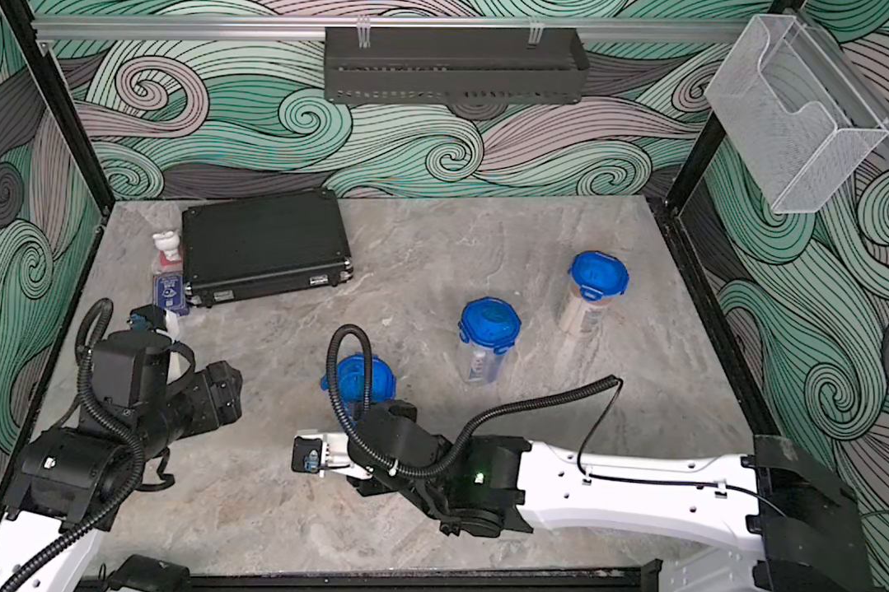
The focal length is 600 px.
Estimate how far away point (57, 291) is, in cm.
109.8
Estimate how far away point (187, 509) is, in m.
0.85
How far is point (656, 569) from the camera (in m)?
0.66
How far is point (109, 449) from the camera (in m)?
0.48
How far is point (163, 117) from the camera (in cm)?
112.5
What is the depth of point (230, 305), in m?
1.06
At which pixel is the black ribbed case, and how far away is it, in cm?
(298, 242), 106.6 cm
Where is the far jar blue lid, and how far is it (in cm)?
(599, 276), 93.6 cm
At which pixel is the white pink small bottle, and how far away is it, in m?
(166, 267), 1.124 m
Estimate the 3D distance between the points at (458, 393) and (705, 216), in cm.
64.2
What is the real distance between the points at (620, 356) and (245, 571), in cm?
67.5
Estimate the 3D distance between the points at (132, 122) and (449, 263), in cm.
66.4
